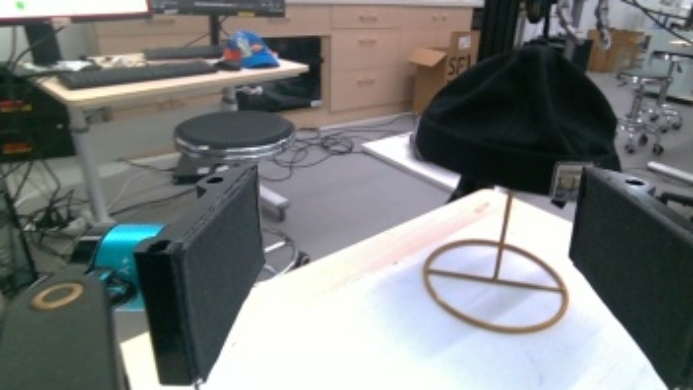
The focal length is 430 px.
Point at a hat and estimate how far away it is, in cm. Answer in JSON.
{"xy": [520, 121], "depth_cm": 35.4}
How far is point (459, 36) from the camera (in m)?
2.92
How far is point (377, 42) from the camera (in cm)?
296.7
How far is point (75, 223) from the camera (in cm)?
165.9
